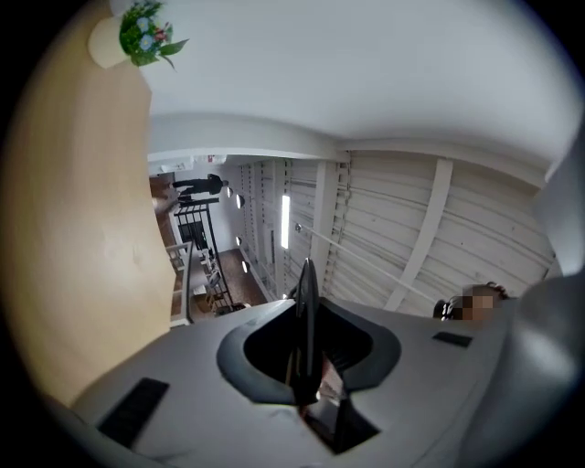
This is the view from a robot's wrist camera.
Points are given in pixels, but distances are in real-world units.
The spot at column 352, row 179 is how far from the spot at column 390, row 224? 0.92 m.
From the camera, how far is the spot at column 352, row 179? 2.08 m.
how far is it the spot at column 345, row 253 to the spot at column 346, row 109 2.27 m.
Say how far the spot at column 389, row 299 is from the spot at column 372, row 190. 1.56 m.
camera to the spot at column 390, row 224 distance pls 1.74 m.
Who's farther from the camera here, the spot at column 389, row 299 or the spot at column 346, row 109? The spot at column 389, row 299.
How much farther into the scene does the spot at column 302, row 210 lie than the spot at column 345, row 253? 0.85 m.
What is the distance between the camera and the spot at column 372, row 190? 1.85 m.
